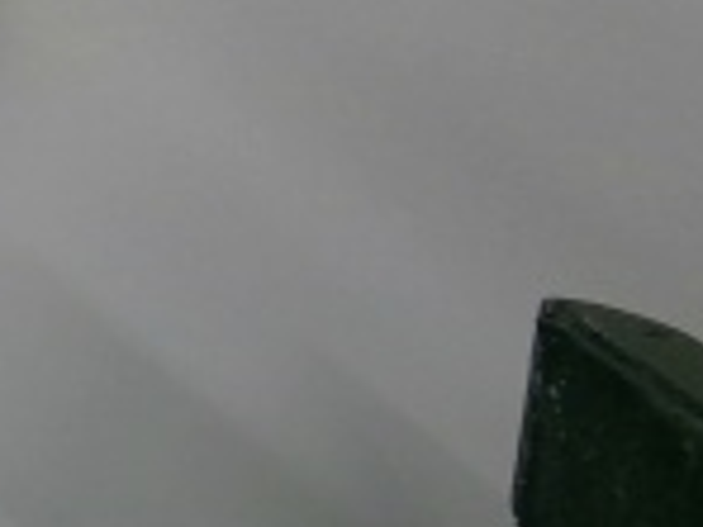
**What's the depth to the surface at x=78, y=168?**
5.3 inches

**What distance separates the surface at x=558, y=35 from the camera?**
5.8 inches

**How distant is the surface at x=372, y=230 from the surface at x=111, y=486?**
1.8 inches

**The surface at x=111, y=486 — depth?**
4.8 inches

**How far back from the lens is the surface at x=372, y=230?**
5.4 inches

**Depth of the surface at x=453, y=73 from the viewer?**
5.7 inches

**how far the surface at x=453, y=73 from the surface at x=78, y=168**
2.0 inches

